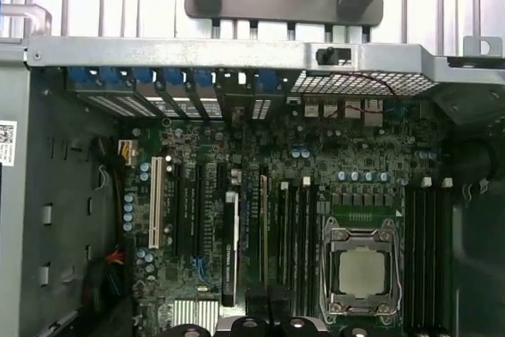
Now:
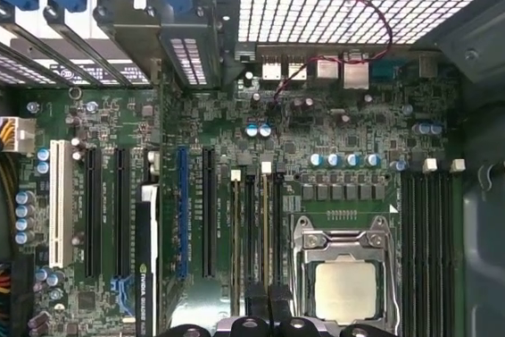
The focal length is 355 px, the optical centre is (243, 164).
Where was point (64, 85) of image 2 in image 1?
[160, 116]
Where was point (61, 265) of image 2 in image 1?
[157, 247]
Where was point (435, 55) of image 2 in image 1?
[431, 102]
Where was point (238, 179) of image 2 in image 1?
[287, 188]
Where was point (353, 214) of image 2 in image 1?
[369, 217]
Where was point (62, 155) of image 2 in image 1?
[160, 168]
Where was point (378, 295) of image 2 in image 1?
[386, 277]
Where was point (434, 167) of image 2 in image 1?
[429, 184]
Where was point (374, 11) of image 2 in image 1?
[387, 81]
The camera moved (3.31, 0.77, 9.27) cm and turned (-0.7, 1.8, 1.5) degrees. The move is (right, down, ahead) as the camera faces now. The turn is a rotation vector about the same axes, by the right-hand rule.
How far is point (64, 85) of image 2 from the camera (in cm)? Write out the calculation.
Same point in image 1: (160, 116)
Lens distortion: small
Without the rotation = (160, 116) rotated by (0.7, -1.8, -1.5) degrees = (147, 114)
Disparity in x = 147 - 64 = 83 px
Pixels from centre = 147 - 243 = -96 px
Depth = (focal length * move right - pixels from centre * move ahead) / disparity = (355 * 3.31 - (-96) * 9.27) / 83 = (1175.05 - (-889.92)) / 83 = 2064.97 / 83 = 24.9 cm
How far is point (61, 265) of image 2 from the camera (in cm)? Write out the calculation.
Same point in image 1: (157, 247)
Lens distortion: small
Without the rotation = (157, 247) rotated by (0.7, -1.8, -1.5) degrees = (148, 245)
Disparity in x = 148 - 61 = 87 px
Pixels from centre = 148 - 243 = -95 px
Depth = (focal length * move right - pixels from centre * move ahead) / disparity = (355 * 3.31 - (-95) * 9.27) / 87 = (1175.05 - (-880.65)) / 87 = 2055.7 / 87 = 23.6 cm
